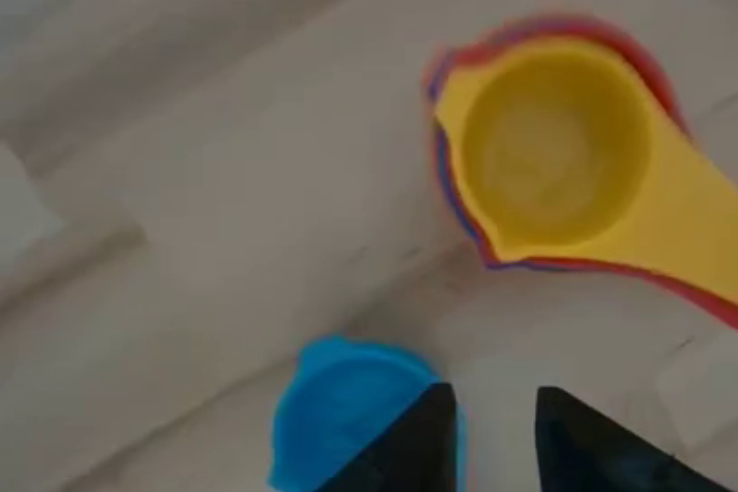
sideways alignment to the light blue cup at [344, 411] - 5.4 cm to the left.
remaining gripper advance to the light blue cup at [344, 411] - 11.1 cm.
